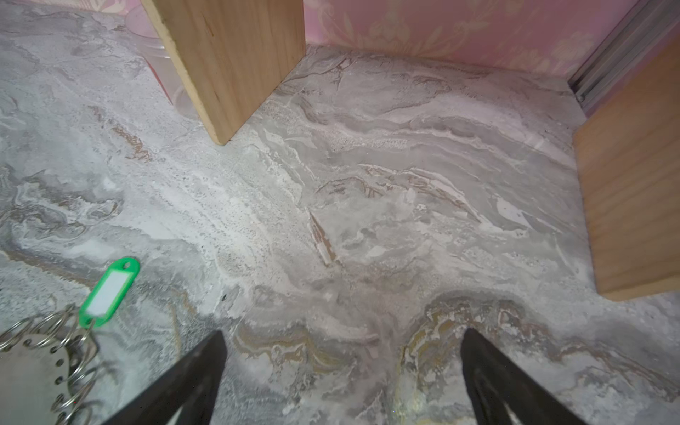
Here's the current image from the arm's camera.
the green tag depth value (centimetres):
17
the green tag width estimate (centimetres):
2
